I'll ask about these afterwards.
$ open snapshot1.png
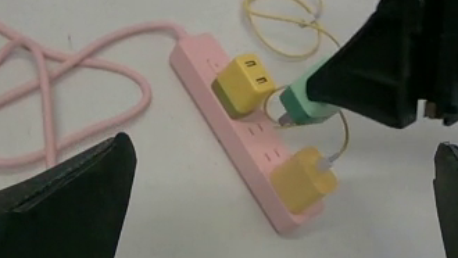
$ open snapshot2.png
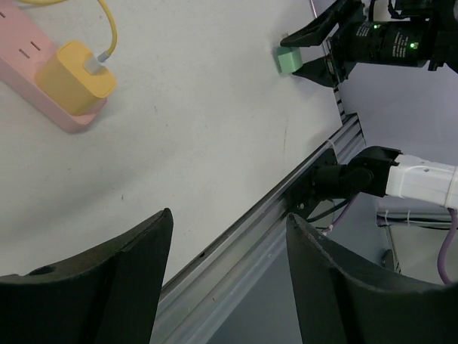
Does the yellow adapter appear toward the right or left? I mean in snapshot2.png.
left
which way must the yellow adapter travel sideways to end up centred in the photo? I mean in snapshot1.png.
left
